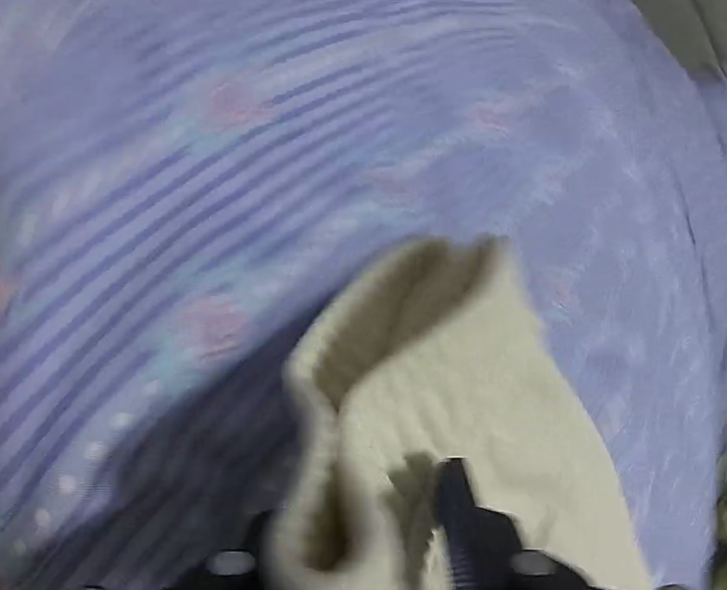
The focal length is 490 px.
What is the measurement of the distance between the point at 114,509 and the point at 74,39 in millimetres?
122

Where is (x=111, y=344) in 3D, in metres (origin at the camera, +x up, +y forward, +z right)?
(-0.010, 0.101, -0.059)

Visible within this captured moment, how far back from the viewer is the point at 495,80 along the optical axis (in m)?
0.249

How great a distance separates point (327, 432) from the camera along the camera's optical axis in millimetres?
96

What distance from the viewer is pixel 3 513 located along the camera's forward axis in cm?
7.4

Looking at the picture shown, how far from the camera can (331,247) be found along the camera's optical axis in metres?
0.149

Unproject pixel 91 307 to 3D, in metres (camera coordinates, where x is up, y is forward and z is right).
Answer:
(-0.001, 0.100, -0.063)

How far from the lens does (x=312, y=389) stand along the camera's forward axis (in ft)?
0.350

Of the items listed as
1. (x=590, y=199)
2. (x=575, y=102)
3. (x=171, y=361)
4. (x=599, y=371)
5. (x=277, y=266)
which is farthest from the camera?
(x=575, y=102)

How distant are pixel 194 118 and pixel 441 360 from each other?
9.6cm

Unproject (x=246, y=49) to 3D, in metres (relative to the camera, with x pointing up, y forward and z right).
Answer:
(0.081, 0.140, -0.038)

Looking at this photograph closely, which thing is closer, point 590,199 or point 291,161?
point 291,161

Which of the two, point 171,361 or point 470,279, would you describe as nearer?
point 171,361

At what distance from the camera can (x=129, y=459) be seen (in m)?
0.097

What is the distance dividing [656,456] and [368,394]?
1.224 feet

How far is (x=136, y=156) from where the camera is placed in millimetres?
113

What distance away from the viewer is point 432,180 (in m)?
0.188

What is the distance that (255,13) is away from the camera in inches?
5.71

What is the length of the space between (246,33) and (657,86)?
1.054m

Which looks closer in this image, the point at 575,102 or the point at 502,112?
the point at 502,112

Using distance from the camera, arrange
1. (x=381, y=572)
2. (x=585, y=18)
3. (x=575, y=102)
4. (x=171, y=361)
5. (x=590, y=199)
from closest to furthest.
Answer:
(x=381, y=572), (x=171, y=361), (x=590, y=199), (x=575, y=102), (x=585, y=18)

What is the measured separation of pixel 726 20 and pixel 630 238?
136.3cm

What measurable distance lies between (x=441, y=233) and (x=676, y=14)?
1.450 meters
